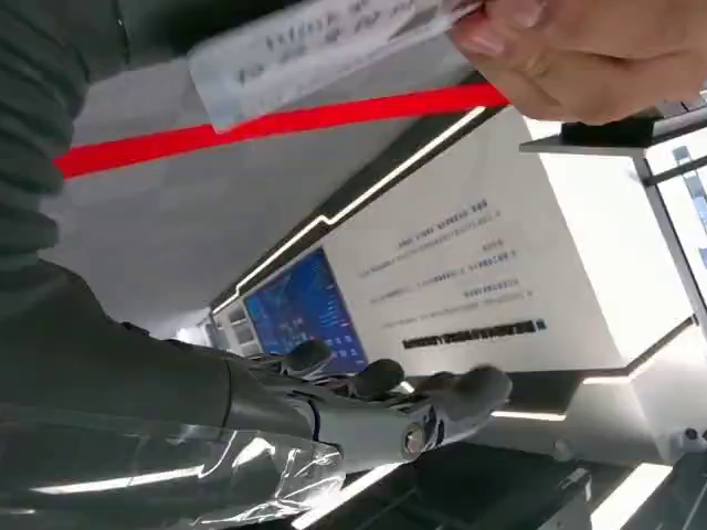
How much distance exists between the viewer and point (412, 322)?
15.415ft

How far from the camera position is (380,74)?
2763 mm

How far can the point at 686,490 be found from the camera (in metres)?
2.607

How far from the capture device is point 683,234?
141.05 inches

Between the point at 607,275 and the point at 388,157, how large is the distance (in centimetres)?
213.7

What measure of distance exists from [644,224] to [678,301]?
0.622m

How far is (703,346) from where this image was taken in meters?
3.359

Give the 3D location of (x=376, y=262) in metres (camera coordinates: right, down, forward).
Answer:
(0.239, -0.028, 4.899)

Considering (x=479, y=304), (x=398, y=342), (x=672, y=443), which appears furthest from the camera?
(x=398, y=342)

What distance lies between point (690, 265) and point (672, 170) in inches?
30.12

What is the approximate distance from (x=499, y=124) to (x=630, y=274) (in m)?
1.380

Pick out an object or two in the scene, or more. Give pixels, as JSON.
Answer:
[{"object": "card", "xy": [323, 43]}]

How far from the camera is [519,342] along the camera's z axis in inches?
141.77

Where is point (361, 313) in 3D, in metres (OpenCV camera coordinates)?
(0.102, 0.543, 5.410)

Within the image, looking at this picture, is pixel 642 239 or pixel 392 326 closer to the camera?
pixel 642 239

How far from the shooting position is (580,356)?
3173 millimetres

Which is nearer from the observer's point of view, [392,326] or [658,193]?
[658,193]

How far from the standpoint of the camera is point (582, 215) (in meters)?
3.110
